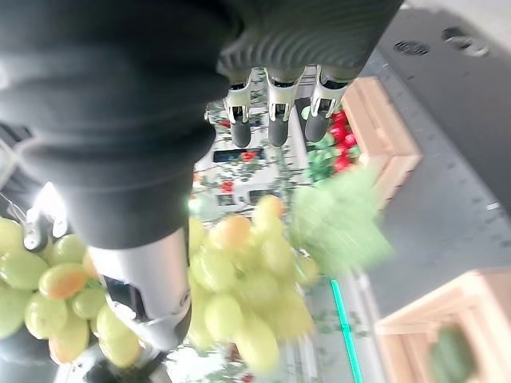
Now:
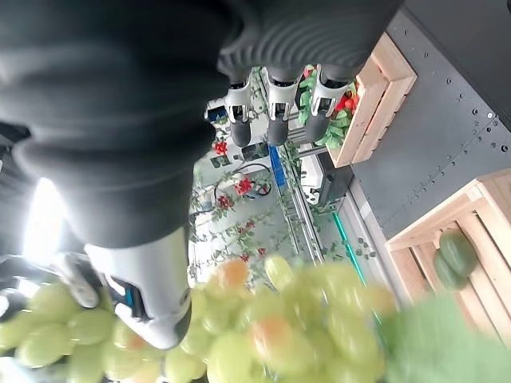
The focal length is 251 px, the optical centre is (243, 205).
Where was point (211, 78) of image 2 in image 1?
on the gripper
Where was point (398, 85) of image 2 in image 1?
[402, 161]
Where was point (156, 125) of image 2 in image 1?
on the gripper
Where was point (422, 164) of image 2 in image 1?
[422, 245]
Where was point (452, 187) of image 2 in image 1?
[451, 276]
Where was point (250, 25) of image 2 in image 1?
on the gripper
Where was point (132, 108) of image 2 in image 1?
on the gripper
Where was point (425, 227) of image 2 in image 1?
[419, 314]
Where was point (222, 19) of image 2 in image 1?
on the gripper
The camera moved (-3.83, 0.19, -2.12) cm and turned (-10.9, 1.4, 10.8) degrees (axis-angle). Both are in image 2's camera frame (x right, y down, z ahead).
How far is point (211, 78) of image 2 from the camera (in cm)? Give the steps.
Same point in image 1: it moves with the camera, so can't triangulate
Depth ≈ 6.0 cm
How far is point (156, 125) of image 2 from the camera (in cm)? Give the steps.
Same point in image 1: it moves with the camera, so can't triangulate
Depth ≈ 5.3 cm
